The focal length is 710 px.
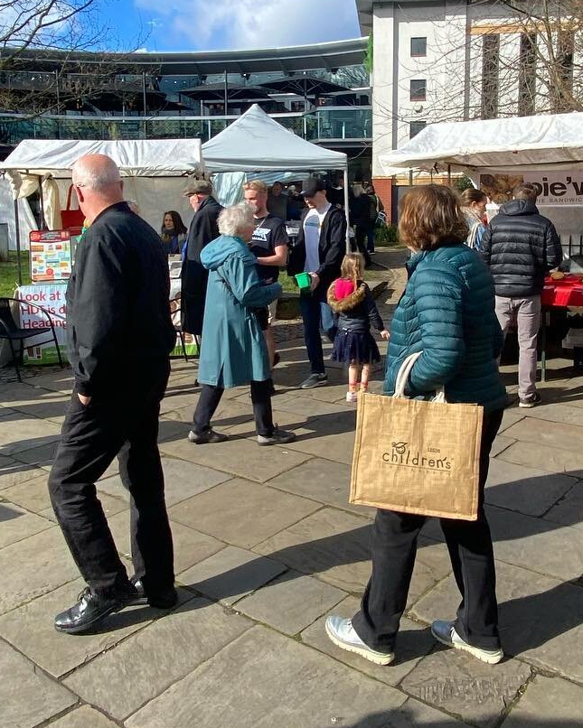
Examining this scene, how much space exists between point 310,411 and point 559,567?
2834 millimetres

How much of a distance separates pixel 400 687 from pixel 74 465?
143 cm

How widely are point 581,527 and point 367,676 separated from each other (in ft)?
5.46

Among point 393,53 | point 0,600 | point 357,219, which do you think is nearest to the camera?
point 0,600

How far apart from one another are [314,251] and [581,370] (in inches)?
114

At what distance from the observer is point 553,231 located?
5596 mm

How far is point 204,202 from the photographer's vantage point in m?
6.81

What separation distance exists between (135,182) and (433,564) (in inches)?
481

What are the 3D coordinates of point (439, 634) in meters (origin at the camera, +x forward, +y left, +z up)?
(2.79, -0.56, -0.99)

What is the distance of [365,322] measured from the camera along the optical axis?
5.82 metres

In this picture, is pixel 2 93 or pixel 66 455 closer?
pixel 66 455

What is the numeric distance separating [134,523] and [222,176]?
20107 millimetres

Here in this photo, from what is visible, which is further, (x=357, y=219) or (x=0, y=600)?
(x=357, y=219)

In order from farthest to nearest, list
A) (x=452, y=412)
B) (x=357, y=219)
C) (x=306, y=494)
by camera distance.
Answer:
(x=357, y=219), (x=306, y=494), (x=452, y=412)

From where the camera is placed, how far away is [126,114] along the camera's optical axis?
130 ft

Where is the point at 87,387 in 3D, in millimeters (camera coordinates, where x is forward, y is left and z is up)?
(2701, 758, -65)

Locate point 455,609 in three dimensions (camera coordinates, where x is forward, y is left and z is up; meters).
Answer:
(3.10, -0.69, -1.00)

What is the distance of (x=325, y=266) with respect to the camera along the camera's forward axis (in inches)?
245

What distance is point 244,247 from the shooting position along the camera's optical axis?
4608mm

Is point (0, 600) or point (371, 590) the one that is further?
point (0, 600)

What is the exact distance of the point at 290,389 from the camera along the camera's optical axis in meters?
6.68

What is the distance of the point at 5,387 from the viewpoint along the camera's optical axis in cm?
708

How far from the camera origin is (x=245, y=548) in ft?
12.1
